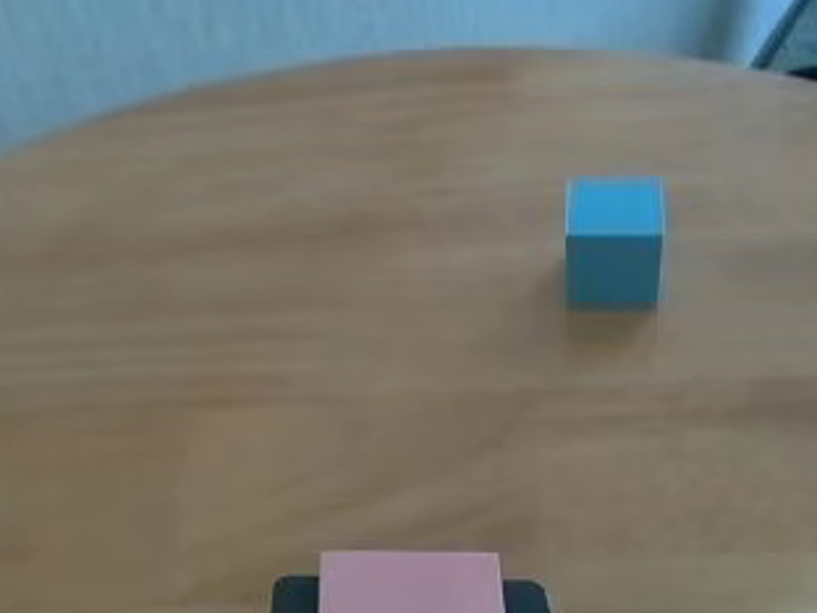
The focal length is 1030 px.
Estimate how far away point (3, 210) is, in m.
0.440
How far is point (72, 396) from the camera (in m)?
0.345
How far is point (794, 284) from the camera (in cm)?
33.5
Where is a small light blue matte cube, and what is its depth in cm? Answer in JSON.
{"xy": [614, 213], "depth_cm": 32.6}
